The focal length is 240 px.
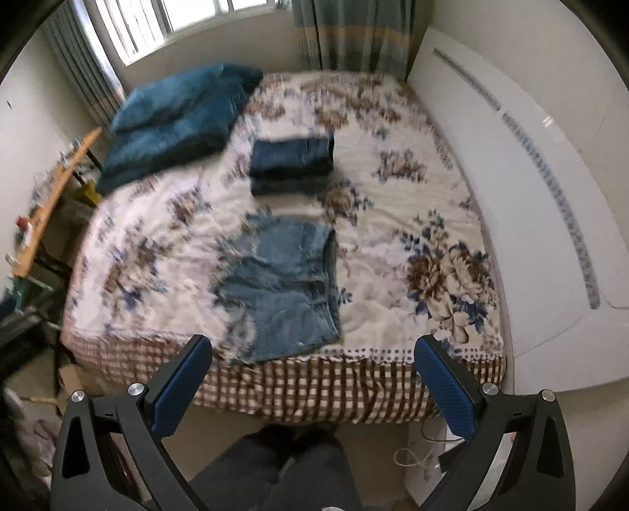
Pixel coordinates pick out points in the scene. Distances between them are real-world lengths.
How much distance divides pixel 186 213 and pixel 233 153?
319 mm

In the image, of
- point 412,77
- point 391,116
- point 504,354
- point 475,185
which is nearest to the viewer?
point 504,354

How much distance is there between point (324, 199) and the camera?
74.8 centimetres

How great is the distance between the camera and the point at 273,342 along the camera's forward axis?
1.859 ft

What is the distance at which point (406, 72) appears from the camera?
1.14m

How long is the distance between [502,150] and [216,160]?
1123mm

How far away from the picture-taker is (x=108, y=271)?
2.164 ft

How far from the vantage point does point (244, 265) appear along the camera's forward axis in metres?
0.66

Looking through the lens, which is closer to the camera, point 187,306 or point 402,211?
point 187,306

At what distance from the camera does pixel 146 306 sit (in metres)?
0.61

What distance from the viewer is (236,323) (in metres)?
0.59

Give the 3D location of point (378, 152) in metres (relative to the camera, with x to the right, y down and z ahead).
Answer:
(0.253, -0.442, 0.835)

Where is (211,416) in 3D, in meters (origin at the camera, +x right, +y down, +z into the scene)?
(-0.502, 0.743, 0.927)

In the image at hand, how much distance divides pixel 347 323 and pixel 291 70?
1525mm

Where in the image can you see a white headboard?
(530, 189)

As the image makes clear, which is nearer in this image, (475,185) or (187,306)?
(187,306)

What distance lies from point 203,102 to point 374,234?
957mm

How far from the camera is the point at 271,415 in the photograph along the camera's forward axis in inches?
19.34
